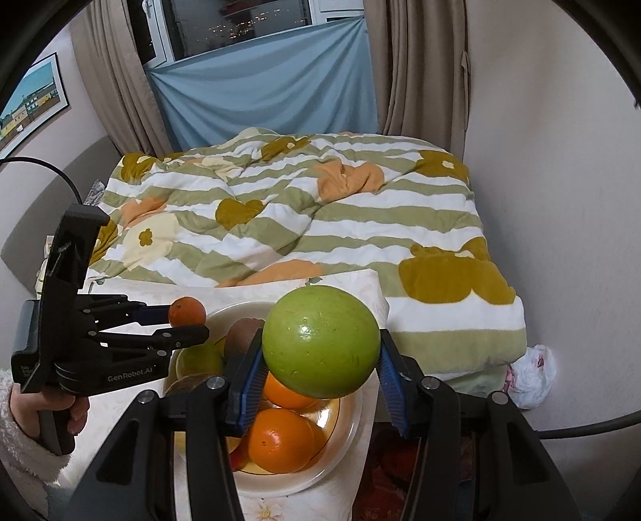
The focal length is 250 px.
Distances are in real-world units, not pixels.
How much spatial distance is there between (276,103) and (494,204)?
3.931ft

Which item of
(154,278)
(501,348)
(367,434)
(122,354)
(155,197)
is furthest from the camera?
(155,197)

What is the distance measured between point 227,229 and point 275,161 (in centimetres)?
41.3

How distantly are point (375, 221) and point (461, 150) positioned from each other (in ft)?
2.488

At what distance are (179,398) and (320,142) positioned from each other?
1045 mm

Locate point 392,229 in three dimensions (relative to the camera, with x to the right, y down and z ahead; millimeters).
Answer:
(178, -113, 596)

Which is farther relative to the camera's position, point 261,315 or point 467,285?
point 467,285

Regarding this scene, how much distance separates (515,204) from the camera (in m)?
0.570

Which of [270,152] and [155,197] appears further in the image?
[270,152]

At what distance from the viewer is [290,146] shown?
0.961m

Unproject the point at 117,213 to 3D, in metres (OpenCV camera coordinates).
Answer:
(-0.886, -0.267, 0.774)

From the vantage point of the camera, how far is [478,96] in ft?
2.113

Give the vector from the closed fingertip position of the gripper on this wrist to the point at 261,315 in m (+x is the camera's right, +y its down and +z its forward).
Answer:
(-0.065, 0.007, 0.125)

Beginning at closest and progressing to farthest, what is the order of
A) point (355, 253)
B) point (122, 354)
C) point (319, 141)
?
point (122, 354) < point (355, 253) < point (319, 141)

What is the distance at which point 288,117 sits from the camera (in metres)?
1.187

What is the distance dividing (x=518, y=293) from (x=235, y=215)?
0.880 m

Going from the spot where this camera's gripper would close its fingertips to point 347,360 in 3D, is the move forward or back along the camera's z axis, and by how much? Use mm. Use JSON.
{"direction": "back", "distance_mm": 38}

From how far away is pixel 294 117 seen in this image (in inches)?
46.72

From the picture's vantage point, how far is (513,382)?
1.332 feet

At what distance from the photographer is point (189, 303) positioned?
0.198 m

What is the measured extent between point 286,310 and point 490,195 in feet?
3.159

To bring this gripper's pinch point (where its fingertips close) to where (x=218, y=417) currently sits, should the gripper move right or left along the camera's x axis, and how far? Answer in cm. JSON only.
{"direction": "left", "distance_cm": 3.2}

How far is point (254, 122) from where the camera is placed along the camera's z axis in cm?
121.5

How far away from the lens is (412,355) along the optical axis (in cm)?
36.3

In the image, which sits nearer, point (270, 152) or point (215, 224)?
point (215, 224)

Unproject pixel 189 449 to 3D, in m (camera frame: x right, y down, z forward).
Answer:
(-0.033, 0.044, 0.044)

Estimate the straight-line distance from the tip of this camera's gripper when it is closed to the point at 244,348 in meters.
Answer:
0.110
